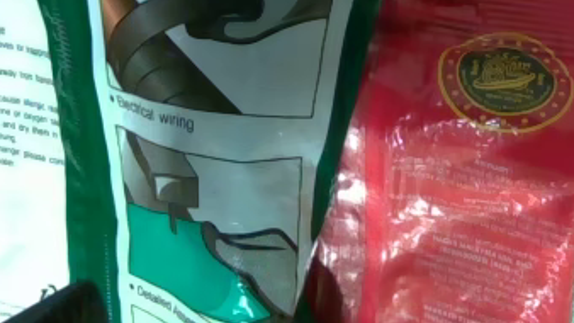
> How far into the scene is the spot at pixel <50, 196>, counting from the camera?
Approx. 16.3cm
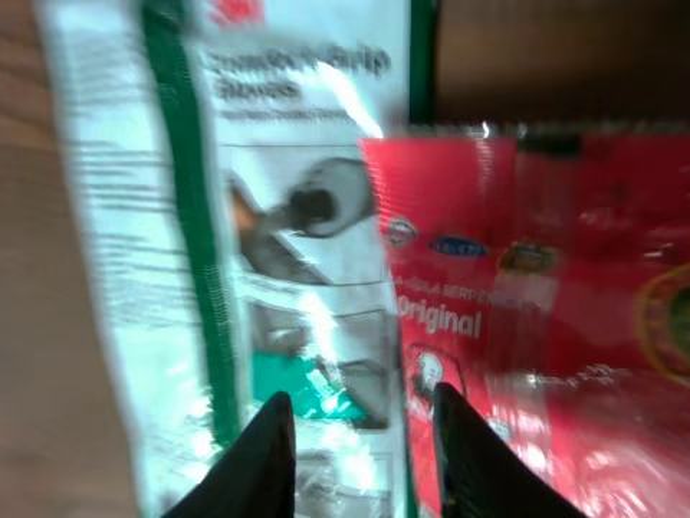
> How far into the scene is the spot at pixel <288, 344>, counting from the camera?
Approx. 14.6cm
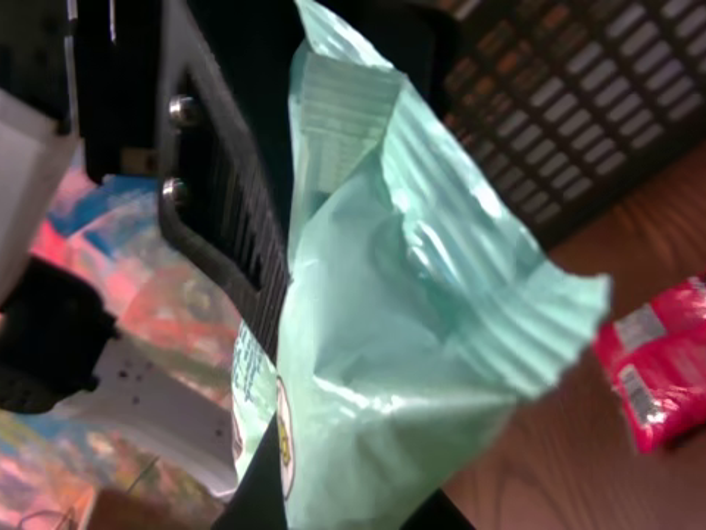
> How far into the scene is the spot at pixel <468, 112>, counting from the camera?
Approx. 41.4cm
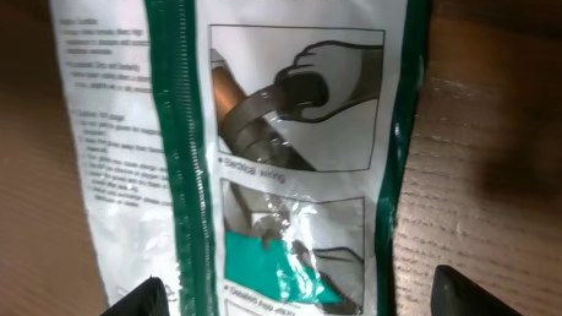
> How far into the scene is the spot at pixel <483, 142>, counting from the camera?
Approx. 10.4cm
